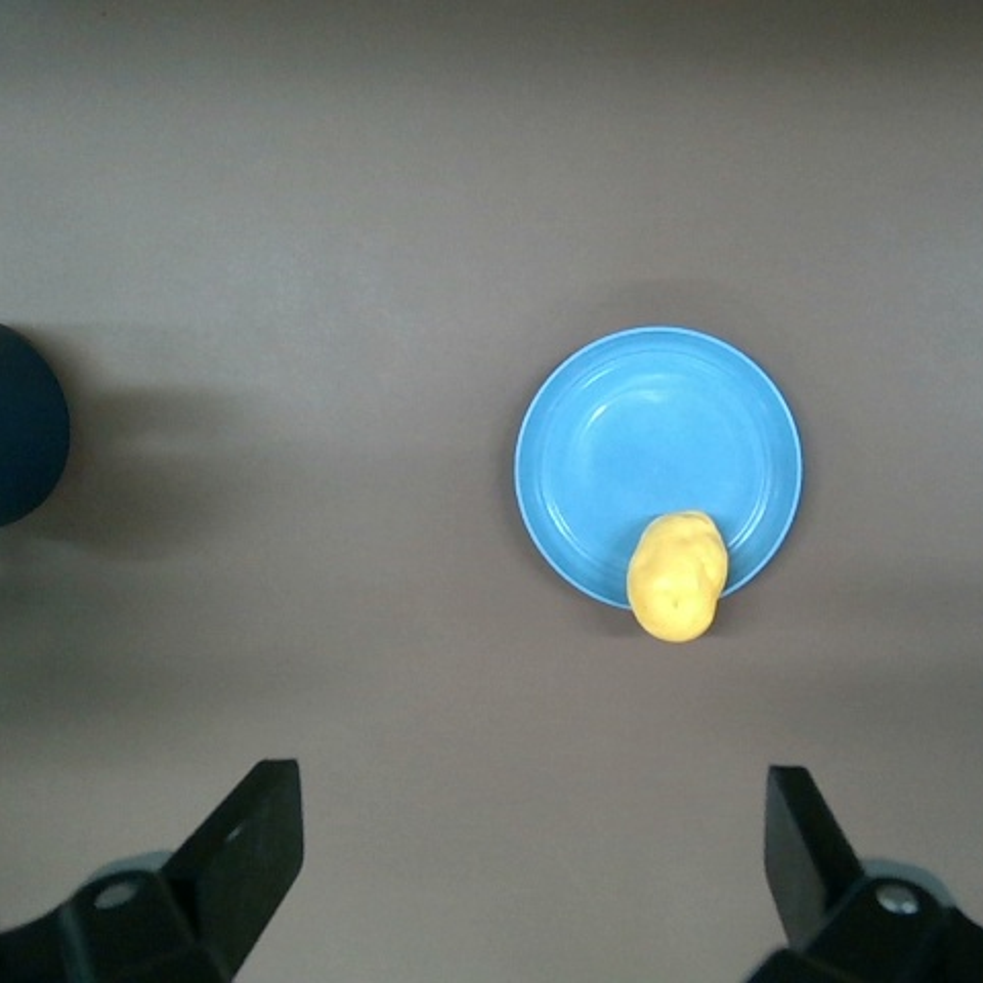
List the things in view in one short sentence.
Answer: There is a blue plate, a lumpy yellow object on its edge, part of a dark blue rounded object at the left, and two black gripper fingers on a grey-brown surface.
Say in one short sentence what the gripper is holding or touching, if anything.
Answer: The gripper is open and isn't holding or touching anything.
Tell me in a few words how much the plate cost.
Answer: Can't tell its price from a photo.
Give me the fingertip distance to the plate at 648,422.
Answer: 0.424 m.
